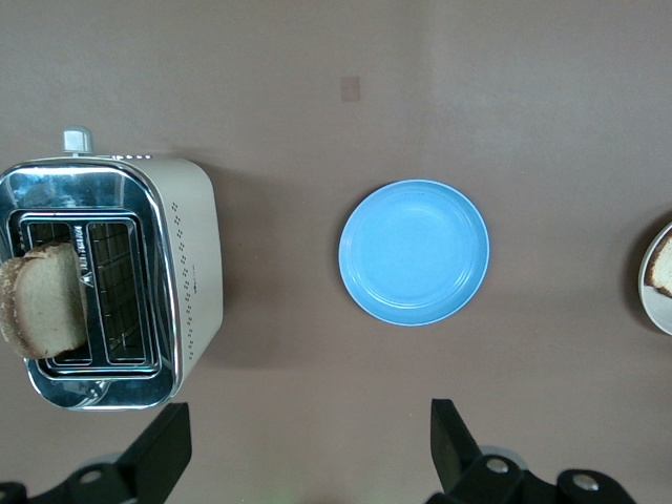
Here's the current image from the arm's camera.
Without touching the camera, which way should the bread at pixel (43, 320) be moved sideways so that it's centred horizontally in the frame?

Right

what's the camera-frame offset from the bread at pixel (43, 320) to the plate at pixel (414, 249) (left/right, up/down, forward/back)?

14.2 in right / 2.6 in up / 7.7 in forward

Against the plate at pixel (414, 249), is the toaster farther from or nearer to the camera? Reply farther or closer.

Closer

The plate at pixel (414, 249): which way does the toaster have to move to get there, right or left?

Right

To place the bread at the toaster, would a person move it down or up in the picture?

Up

